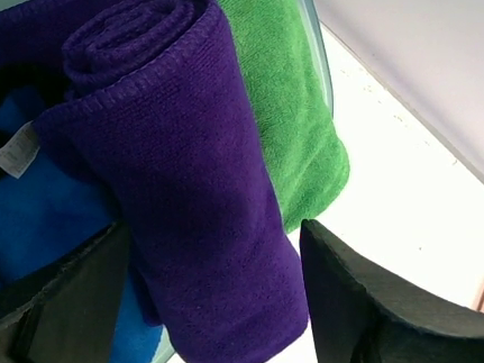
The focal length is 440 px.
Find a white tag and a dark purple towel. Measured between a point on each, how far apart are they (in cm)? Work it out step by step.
White tag: at (16, 154), depth: about 15.6 cm
Dark purple towel: at (156, 120), depth: about 12.5 cm
Offset across the image: about 5.7 cm
Depth offset = 15.6 - 12.5 = 3.1 cm
Total distance = sqrt(offset across the image^2 + depth offset^2) = sqrt(5.7^2 + 3.1^2) = 6.5 cm
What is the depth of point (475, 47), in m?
0.352
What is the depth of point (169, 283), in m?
0.163
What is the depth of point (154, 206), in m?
0.145
